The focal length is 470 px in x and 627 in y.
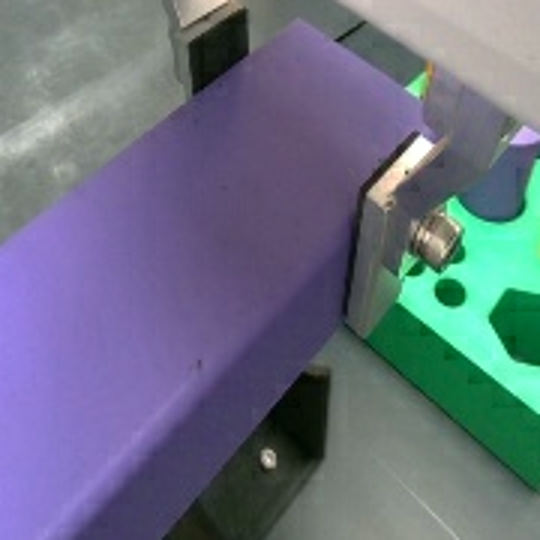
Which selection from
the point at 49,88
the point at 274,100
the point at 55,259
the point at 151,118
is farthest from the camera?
the point at 151,118

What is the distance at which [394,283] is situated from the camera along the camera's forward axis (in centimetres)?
13.9

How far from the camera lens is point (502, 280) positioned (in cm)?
31.7

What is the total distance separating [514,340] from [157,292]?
30.5 centimetres

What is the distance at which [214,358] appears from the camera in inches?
4.15

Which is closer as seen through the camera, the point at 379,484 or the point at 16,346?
the point at 16,346

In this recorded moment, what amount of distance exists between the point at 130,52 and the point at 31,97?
10.3 centimetres

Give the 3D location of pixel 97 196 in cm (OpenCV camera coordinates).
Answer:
(-4.8, -1.5, 13.0)

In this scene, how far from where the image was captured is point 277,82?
0.154 metres

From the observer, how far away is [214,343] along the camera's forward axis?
0.107 m

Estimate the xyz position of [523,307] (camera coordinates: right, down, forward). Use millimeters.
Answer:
(173, 19, 319)

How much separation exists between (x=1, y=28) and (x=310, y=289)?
43.9 centimetres

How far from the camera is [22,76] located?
1.434ft

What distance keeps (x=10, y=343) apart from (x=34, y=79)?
39.7cm

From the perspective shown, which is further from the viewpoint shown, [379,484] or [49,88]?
[49,88]

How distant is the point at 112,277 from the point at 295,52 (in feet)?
0.285

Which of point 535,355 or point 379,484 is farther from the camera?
point 535,355

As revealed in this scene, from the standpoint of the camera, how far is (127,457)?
0.309 feet

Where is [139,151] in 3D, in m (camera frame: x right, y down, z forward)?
(-0.038, -0.026, 0.138)

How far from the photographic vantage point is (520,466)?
28.7cm

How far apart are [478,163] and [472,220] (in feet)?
0.884

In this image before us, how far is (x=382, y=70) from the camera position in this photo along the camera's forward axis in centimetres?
58.1

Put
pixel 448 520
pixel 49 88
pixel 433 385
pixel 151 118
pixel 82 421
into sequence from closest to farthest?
pixel 82 421
pixel 448 520
pixel 433 385
pixel 49 88
pixel 151 118
